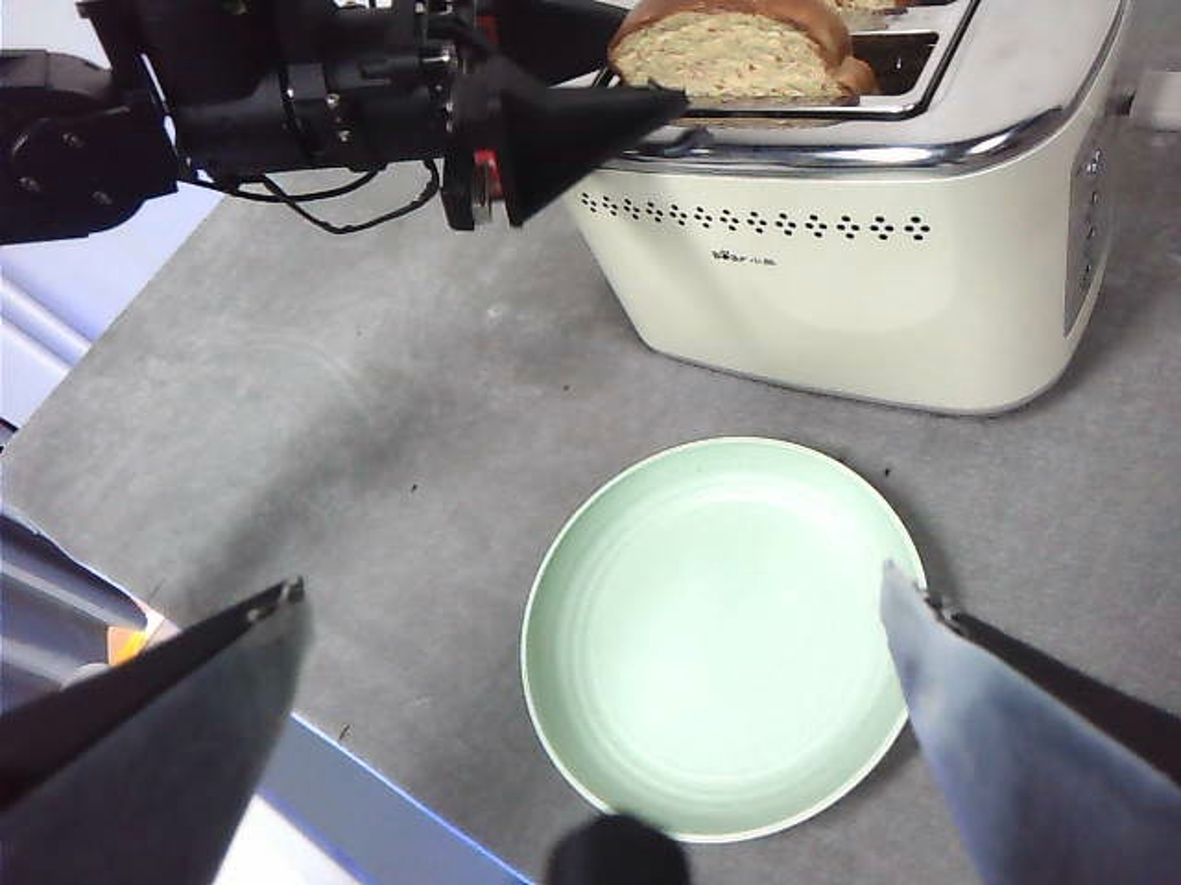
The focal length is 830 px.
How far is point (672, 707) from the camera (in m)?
0.41
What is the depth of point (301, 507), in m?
0.58
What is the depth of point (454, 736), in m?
0.45
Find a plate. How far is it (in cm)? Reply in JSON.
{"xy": [720, 627], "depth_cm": 42.1}
